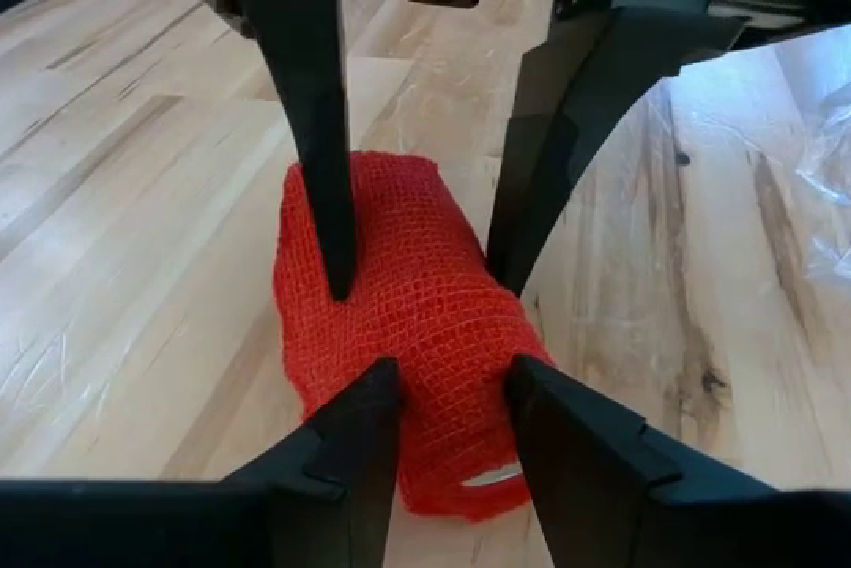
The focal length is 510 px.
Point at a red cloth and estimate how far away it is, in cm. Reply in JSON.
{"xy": [431, 314], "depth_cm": 11.8}
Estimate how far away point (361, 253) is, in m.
0.135
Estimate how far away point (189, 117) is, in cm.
26.6
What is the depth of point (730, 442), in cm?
14.2
